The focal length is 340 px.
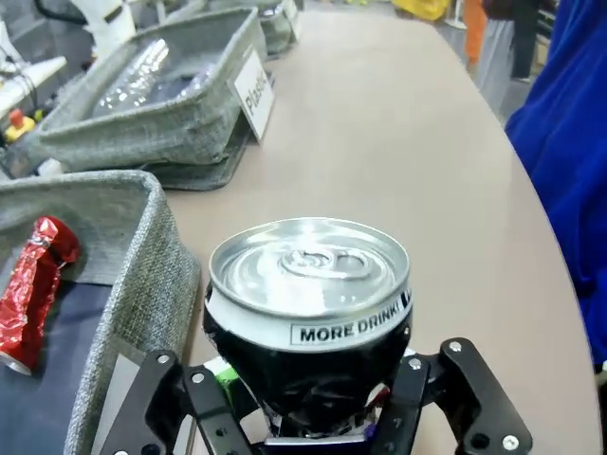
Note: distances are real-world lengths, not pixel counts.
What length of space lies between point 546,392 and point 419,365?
177 mm

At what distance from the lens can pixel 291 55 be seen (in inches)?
22.42

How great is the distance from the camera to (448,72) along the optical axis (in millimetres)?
533

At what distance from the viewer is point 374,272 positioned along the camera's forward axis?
10.6 centimetres

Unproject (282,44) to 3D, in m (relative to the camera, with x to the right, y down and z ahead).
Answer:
(-0.040, -0.345, 0.554)

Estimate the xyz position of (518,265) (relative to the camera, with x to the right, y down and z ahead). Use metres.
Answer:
(0.189, 0.027, 0.261)

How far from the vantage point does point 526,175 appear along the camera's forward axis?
0.343 m

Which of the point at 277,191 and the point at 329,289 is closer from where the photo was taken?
the point at 329,289

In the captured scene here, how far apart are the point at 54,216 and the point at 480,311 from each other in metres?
0.361

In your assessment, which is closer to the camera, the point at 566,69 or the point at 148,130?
the point at 148,130

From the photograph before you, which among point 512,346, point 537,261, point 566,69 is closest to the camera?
point 512,346

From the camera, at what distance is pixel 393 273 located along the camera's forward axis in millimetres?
106

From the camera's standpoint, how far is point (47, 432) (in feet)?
0.530

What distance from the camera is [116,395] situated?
0.129 meters

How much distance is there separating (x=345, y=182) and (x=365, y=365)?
0.255 metres

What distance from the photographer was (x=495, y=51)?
158.7 cm

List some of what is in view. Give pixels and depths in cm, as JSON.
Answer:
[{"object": "dark can", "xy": [308, 295], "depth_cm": 9.8}, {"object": "red can", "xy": [33, 289], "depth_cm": 19.6}, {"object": "basket wall", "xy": [143, 275], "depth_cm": 16.5}]

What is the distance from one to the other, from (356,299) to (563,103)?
42.8cm
